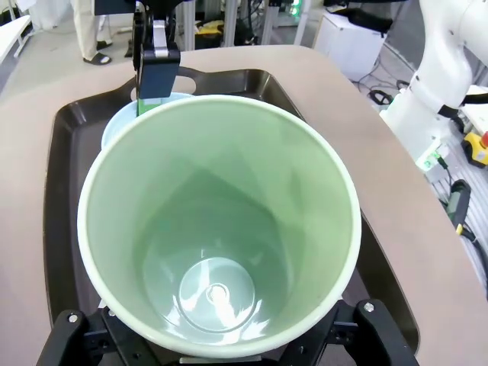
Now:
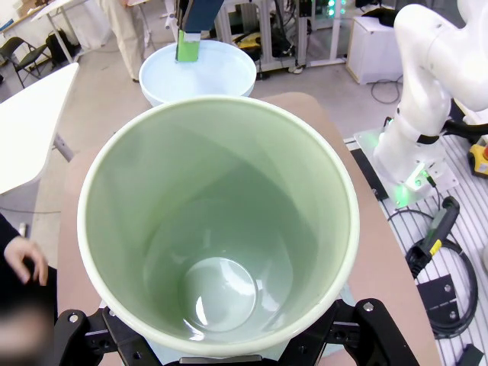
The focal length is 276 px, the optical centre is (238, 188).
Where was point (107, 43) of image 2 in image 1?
[59, 25]
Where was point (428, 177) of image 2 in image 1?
[439, 158]
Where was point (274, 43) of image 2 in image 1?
[237, 32]
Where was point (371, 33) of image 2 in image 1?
[341, 30]
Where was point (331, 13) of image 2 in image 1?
[294, 12]
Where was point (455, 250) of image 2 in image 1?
[469, 237]
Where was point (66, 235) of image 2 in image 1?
out of view
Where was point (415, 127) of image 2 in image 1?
[437, 97]
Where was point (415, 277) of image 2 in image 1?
hidden
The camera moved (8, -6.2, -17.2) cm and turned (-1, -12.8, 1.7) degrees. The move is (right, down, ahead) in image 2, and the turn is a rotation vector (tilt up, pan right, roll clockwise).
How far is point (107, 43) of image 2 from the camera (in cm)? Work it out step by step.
Match in image 1: (59, 25)
Lens distortion: too large to triangulate
Estimated depth ≈ 284.8 cm
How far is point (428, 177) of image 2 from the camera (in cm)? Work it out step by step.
Match in image 1: (439, 158)
Lens distortion: too large to triangulate
Estimated depth ≈ 55.0 cm
